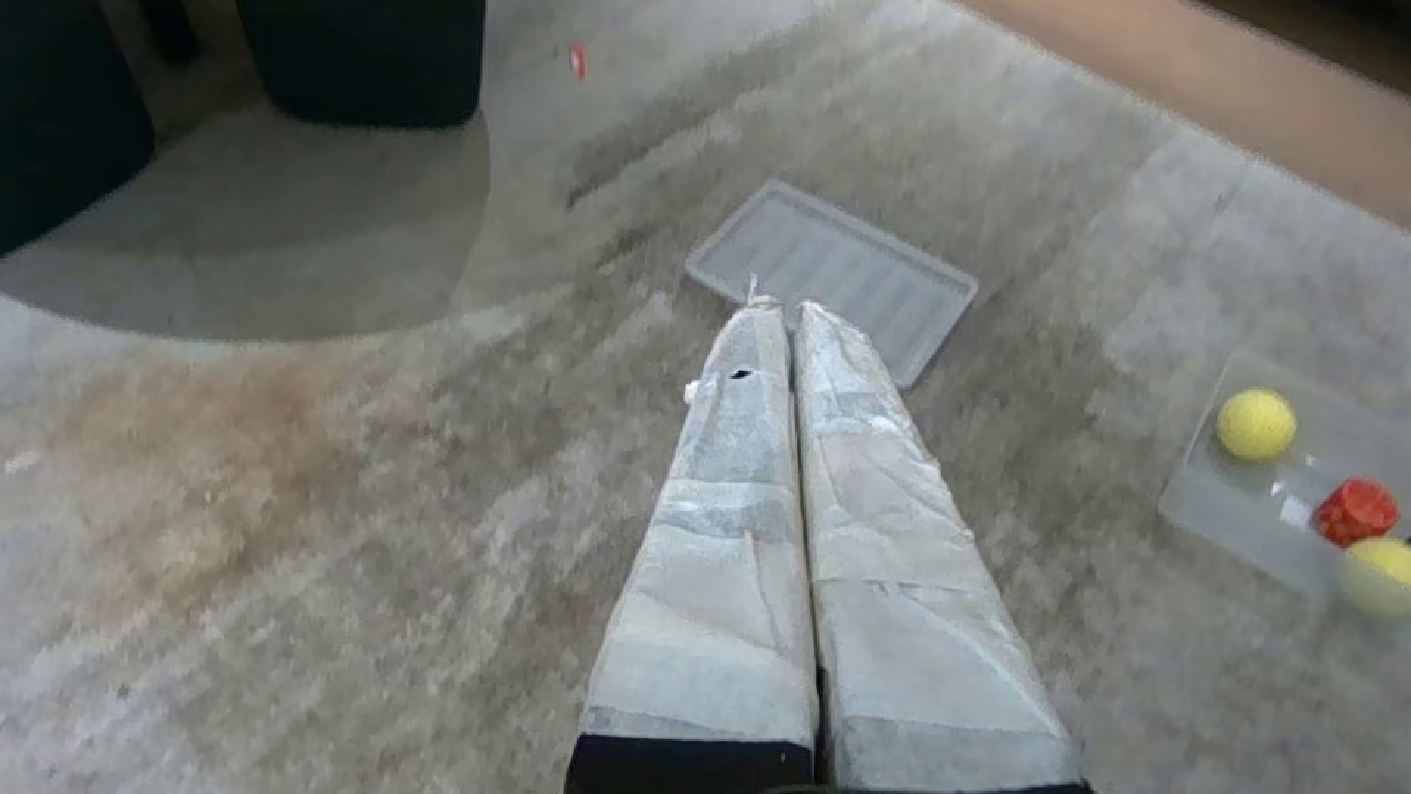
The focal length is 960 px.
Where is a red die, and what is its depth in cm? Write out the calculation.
Pixel: (1352, 517)
Edge pixels: (1331, 541), (1384, 487)
Span in pixels = √((1384 - 1331)² + (541 - 487)²) = 76 px
Actual span ≈ 6.4 cm
Depth = focal length × actual span / span in pixels = 960 × 6.4 / 76 = 80.8 cm
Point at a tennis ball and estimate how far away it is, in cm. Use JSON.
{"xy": [1255, 429], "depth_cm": 87.7}
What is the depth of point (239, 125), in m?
1.115
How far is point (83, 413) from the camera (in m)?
0.859
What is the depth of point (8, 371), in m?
0.880
